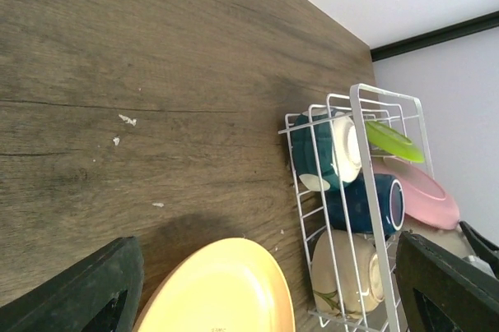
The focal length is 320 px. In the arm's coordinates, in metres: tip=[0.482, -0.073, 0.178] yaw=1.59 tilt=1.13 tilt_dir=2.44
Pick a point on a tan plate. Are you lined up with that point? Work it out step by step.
Tan plate: at (229, 287)
Going straight down, the gripper lands at: (40, 249)
Error right in the image ≈ 0.158 m
Error up in the image ≈ -0.035 m
Image right, in the arm's axes = (cos(yaw), sin(yaw)) = (cos(1.59), sin(1.59)) = (-0.019, 1.000)
Image up, in the arm's axes = (-sin(yaw), cos(yaw)) = (-1.000, -0.019)
Move = error right · image right + error up · image up = 0.158 · (-0.019, 1.000) + (-0.035) · (-1.000, -0.019) = (0.032, 0.159) m
New position = tip + move = (0.482, -0.073) + (0.032, 0.159) = (0.514, 0.086) m
Length of the move = √(0.032² + 0.159²) = 0.162 m
Lined up (within 0.02 m)? 0.162 ≥ 0.02, so no
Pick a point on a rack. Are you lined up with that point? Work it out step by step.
Rack: at (359, 109)
Going straight down, the gripper lands at: (40, 249)
Error right in the image ≈ 0.232 m
Error up in the image ≈ 0.138 m
Image right, in the arm's axes = (cos(yaw), sin(yaw)) = (cos(1.59), sin(1.59)) = (-0.019, 1.000)
Image up, in the arm's axes = (-sin(yaw), cos(yaw)) = (-1.000, -0.019)
Move = error right · image right + error up · image up = 0.232 · (-0.019, 1.000) + 0.138 · (-1.000, -0.019) = (-0.142, 0.229) m
New position = tip + move = (0.482, -0.073) + (-0.142, 0.229) = (0.340, 0.156) m
Length of the move = √((-0.142)² + 0.229²) = 0.269 m
Lined up (within 0.02 m)? 0.269 ≥ 0.02, so no
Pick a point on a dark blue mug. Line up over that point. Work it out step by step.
Dark blue mug: at (390, 196)
Going straight down, the gripper lands at: (40, 249)
Error right in the image ≈ 0.364 m
Error up in the image ≈ 0.060 m
Image right, in the arm's axes = (cos(yaw), sin(yaw)) = (cos(1.59), sin(1.59)) = (-0.019, 1.000)
Image up, in the arm's axes = (-sin(yaw), cos(yaw)) = (-1.000, -0.019)
Move = error right · image right + error up · image up = 0.364 · (-0.019, 1.000) + 0.060 · (-1.000, -0.019) = (-0.067, 0.363) m
New position = tip + move = (0.482, -0.073) + (-0.067, 0.363) = (0.415, 0.290) m
Length of the move = √((-0.067)² + 0.363²) = 0.369 m
Lined up before the move (within 0.02 m)? 0.369 ≥ 0.02, so no
